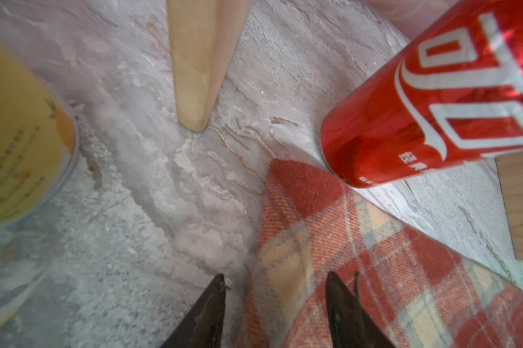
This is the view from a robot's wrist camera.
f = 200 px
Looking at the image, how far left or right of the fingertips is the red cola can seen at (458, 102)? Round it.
right 3 in

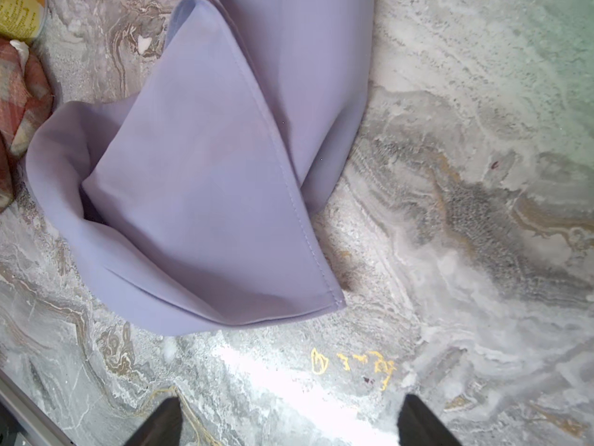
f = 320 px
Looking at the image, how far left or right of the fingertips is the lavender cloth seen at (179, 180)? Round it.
left 3 in

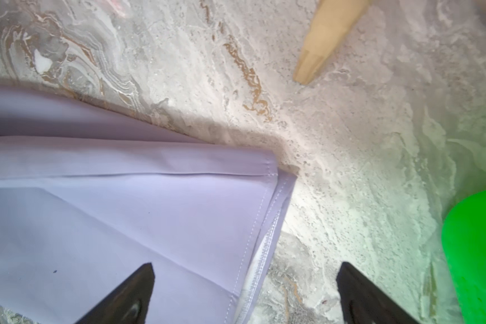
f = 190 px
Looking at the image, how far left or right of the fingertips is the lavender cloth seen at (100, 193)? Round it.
left 5 in

